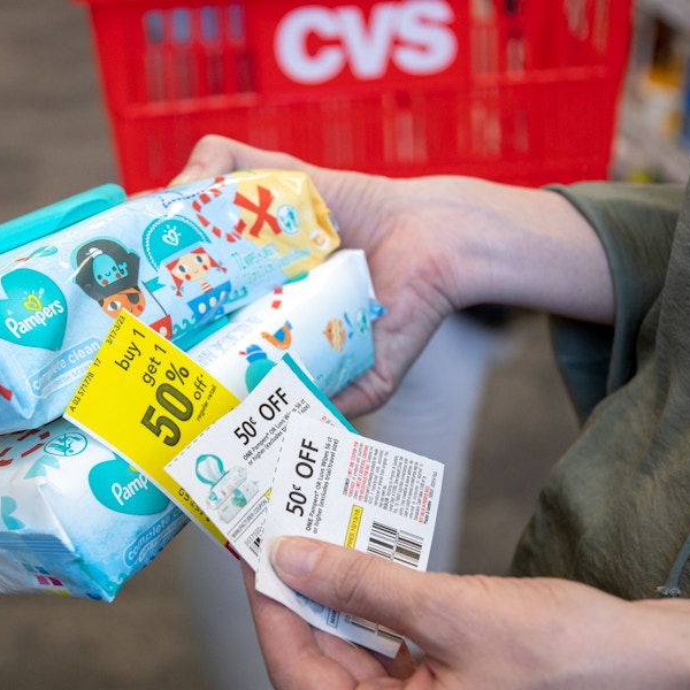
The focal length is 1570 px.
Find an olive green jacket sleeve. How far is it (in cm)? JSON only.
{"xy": [633, 277], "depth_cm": 63.0}
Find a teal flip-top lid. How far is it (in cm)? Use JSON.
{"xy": [28, 228], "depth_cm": 56.6}
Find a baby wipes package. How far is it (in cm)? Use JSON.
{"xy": [48, 308], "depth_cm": 52.6}
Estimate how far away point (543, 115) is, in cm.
78.1
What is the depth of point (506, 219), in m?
0.670
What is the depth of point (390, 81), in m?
0.756
